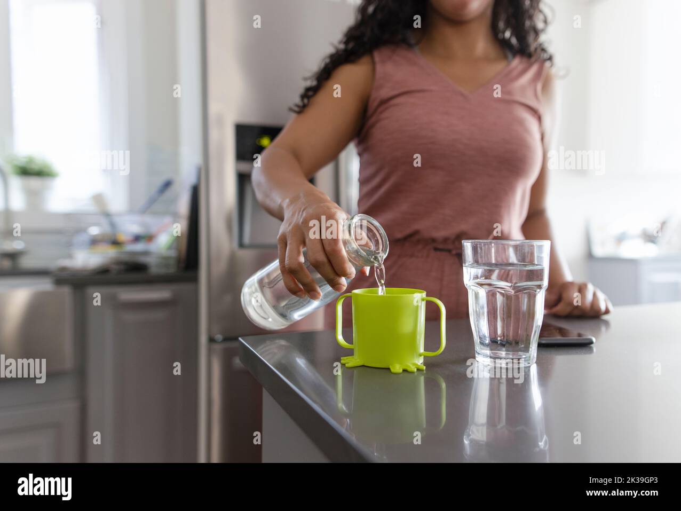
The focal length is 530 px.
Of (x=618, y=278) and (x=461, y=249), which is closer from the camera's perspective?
(x=461, y=249)

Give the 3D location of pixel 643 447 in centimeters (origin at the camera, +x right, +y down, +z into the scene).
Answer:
(22, 14, 39)

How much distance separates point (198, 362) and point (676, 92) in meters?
3.18

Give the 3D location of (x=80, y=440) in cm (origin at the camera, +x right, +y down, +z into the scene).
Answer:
(-76, 54, 156)

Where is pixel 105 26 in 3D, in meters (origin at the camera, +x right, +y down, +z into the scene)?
(-1.01, -0.98, 2.29)

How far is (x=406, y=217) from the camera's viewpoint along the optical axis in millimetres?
1079

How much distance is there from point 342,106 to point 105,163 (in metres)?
1.64

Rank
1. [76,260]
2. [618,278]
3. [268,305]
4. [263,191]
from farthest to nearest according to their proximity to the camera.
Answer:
[618,278] > [76,260] > [263,191] > [268,305]

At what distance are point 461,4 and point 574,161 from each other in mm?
2606

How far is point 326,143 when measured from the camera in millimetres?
1076

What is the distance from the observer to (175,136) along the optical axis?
7.72ft

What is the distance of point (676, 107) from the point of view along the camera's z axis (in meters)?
3.23

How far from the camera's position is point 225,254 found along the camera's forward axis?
5.23 feet

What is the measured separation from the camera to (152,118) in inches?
91.3

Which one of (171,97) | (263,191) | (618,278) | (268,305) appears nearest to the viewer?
(268,305)

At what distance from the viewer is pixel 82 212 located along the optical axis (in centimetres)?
216

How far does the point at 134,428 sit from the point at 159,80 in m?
1.47

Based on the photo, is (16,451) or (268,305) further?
(16,451)

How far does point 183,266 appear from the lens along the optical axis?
1806 millimetres

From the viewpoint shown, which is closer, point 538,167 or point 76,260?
point 538,167

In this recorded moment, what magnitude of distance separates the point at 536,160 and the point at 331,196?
80cm

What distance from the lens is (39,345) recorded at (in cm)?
148

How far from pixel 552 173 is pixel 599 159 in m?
0.30
